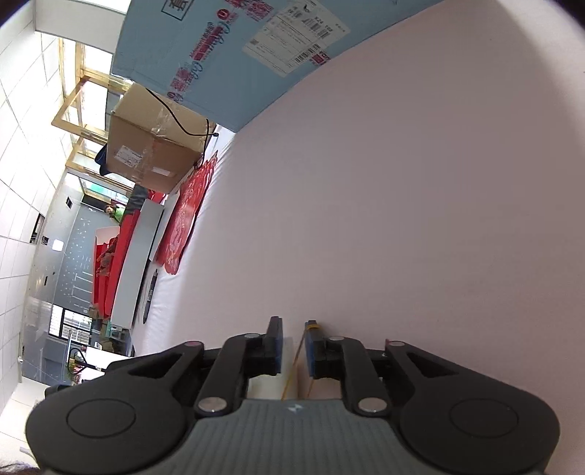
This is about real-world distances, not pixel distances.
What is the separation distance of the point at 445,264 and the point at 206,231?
14.17 inches

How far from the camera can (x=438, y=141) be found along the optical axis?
5.24 inches

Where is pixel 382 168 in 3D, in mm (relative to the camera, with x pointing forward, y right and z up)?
(164, 58, 59)

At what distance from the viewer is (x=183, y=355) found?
0.081m

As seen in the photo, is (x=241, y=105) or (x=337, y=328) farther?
(x=241, y=105)

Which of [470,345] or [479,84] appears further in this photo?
[479,84]

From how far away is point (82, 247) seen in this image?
183.30 inches

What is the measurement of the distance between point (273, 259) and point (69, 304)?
6170mm

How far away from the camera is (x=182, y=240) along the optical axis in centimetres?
49.0

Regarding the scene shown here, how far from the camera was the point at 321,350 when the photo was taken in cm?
9.8

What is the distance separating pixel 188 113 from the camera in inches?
24.48

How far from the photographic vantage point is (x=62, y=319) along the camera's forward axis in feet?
12.524

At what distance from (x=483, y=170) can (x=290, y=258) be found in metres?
0.149

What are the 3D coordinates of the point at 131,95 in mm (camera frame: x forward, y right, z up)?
(514, -416, 423)

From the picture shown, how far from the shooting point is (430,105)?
0.143 m

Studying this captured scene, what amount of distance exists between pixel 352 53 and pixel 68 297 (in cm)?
628.7

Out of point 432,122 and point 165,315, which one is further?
point 165,315
